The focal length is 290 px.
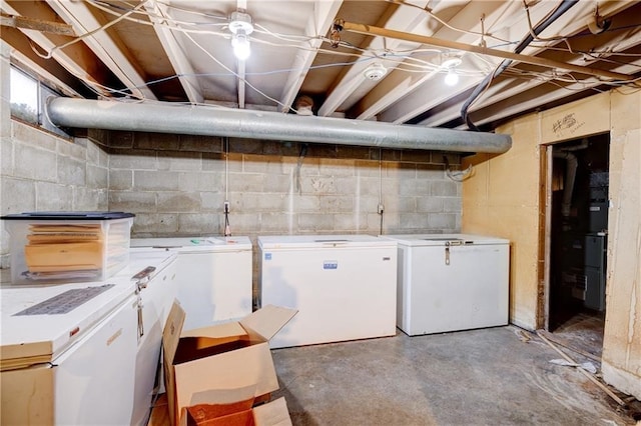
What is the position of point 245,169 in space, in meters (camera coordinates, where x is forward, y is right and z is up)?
(3.02, -0.77, 0.45)

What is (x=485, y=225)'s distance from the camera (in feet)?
10.9

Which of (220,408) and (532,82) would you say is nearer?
(220,408)

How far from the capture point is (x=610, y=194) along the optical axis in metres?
2.12

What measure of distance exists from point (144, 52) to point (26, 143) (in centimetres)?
94

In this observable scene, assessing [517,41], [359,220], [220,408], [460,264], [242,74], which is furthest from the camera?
[359,220]

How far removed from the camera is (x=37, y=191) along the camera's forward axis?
1.75m

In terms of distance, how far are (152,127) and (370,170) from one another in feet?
7.16

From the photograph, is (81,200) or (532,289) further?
(532,289)

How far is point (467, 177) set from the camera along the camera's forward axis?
11.8 feet

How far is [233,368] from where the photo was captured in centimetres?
130

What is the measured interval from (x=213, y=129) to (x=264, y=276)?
127 centimetres

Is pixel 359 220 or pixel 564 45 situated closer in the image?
pixel 564 45

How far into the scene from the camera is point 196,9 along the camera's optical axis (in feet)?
5.05

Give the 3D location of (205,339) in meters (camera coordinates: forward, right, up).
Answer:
(1.66, -0.65, -0.72)

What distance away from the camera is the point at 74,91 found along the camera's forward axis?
7.09 ft

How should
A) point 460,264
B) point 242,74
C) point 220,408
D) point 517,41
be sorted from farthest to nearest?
point 460,264
point 242,74
point 517,41
point 220,408

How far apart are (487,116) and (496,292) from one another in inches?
68.9

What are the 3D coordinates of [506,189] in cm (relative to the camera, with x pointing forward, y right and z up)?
(306, 195, 25)

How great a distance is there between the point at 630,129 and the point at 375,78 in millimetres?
1811

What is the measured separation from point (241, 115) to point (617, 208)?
2837mm

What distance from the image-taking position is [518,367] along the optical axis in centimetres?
219

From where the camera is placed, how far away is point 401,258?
9.26 feet
